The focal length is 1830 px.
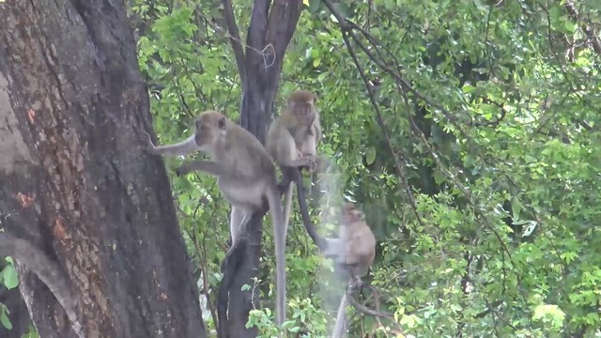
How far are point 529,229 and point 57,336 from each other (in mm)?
5647

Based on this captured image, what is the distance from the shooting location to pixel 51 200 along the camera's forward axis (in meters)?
6.46

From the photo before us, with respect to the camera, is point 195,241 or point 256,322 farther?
point 195,241

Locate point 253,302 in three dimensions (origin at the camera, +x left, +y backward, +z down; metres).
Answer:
(0.21, -8.00, 0.58)

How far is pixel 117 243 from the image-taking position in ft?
21.6

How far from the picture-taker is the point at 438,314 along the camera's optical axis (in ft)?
23.0

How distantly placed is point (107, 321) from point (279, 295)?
1828 millimetres

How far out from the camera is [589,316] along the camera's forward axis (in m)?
10.3

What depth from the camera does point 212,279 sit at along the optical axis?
1030cm

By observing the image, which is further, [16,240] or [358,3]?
[358,3]

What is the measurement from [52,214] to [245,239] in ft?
7.80

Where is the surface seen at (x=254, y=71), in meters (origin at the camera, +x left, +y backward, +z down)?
(0.20, -7.99, -0.42)

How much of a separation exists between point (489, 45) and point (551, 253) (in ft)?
4.47

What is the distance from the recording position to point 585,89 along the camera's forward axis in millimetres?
11078

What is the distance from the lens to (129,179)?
6.70 metres

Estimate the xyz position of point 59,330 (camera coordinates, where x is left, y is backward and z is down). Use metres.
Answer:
(0.90, -6.85, 0.61)

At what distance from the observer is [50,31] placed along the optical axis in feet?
20.8

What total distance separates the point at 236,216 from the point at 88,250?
10.2ft

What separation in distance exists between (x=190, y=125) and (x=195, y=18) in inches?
26.3

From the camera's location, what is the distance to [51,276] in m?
6.54

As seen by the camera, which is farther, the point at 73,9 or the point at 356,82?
the point at 356,82
